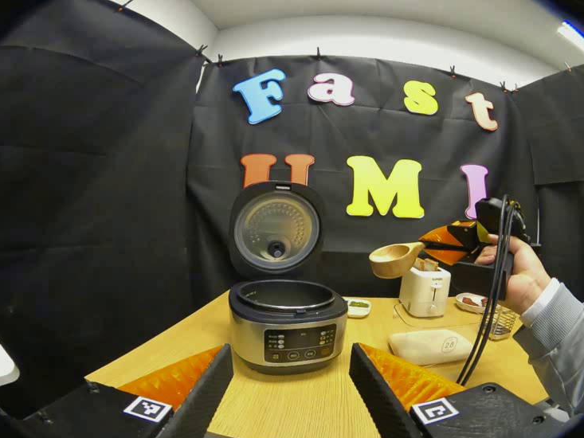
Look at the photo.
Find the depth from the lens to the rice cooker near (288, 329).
Approx. 37.7 cm.

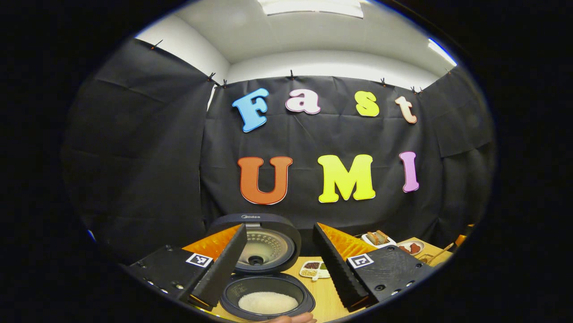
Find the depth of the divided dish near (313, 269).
Approx. 47.6 cm.

